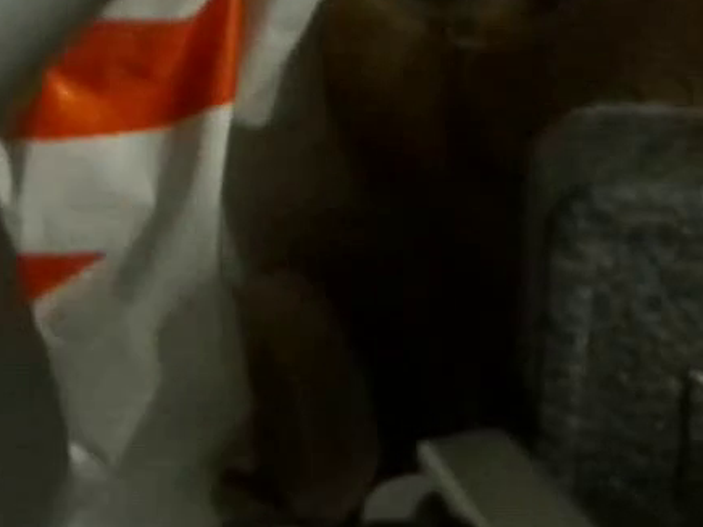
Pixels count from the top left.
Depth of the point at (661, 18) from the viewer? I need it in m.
0.168
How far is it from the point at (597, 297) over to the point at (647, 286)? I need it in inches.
0.2
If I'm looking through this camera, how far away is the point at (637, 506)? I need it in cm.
14.8
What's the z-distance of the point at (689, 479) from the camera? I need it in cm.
14.4
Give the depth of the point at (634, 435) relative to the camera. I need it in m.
0.142
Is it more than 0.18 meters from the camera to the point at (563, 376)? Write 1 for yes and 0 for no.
0
